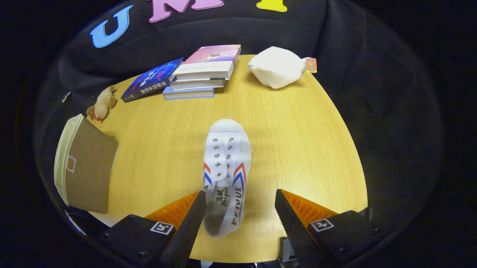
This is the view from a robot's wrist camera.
Prompt: What's the actual width across the white shoe? Give it in inches. Answer in JSON.
Response: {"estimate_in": 2.8}

Prompt: please estimate depth for the white shoe
Give it in inches. Answer in JSON.
Response: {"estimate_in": 8.5}

Prompt: Camera distance of the dark book? Give it in inches. Answer in JSON.
Response: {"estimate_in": 14.9}

Prompt: If you stretched a string from the dark book at (150, 80) straight to the white shoe at (224, 171), how long would it be? Give it in inches. Answer in JSON.
Response: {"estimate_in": 17.8}

